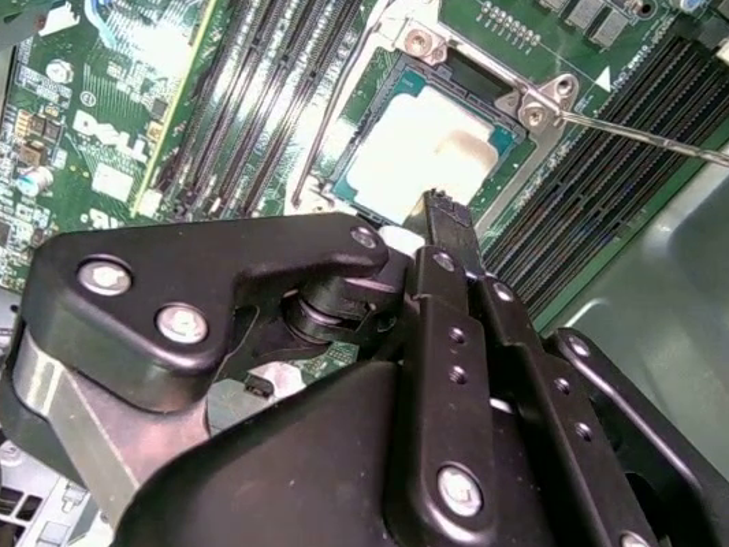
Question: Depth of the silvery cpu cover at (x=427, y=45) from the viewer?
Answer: about 16.7 centimetres

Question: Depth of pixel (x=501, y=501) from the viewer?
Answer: about 7.4 centimetres

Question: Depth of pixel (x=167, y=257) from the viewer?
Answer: about 8.3 centimetres

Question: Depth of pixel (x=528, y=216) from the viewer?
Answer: about 19.9 centimetres

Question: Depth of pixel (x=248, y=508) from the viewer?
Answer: about 5.7 centimetres

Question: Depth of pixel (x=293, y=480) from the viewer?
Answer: about 6.3 centimetres

